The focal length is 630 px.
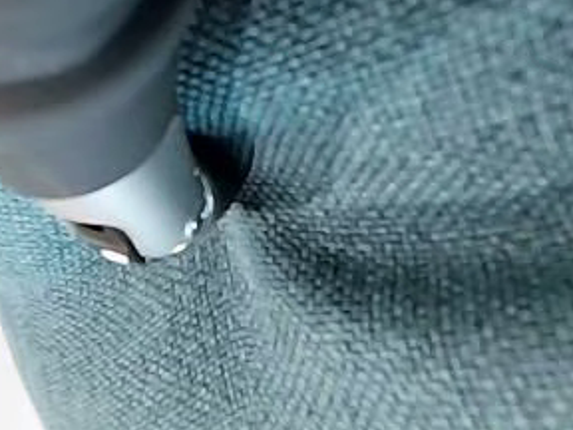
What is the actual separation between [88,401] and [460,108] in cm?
9.4

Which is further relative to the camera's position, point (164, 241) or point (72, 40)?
point (164, 241)

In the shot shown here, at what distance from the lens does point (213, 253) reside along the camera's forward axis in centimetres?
10.8

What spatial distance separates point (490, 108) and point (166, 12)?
0.040 meters

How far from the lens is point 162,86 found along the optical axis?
0.237ft

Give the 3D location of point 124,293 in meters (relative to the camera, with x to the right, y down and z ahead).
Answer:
(-0.031, 0.015, 0.117)

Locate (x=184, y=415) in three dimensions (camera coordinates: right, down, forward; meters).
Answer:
(-0.019, 0.036, 0.116)

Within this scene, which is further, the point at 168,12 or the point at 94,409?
the point at 94,409

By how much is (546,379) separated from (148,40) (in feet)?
0.201

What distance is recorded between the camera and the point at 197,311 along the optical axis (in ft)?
0.365

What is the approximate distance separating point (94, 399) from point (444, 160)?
0.086 m

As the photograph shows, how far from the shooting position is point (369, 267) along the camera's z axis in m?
0.092

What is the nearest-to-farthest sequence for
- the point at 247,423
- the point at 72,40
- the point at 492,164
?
the point at 72,40 → the point at 492,164 → the point at 247,423

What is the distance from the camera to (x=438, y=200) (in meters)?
0.086

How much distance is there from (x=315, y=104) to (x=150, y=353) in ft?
0.198

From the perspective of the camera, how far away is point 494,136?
80 mm

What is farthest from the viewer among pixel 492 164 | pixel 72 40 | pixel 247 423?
pixel 247 423

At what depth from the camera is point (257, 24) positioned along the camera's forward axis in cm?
8.2

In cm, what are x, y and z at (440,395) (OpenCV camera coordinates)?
(2.0, 2.3, 8.9)

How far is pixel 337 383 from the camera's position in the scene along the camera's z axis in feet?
0.316

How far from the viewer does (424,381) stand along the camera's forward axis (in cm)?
8.9
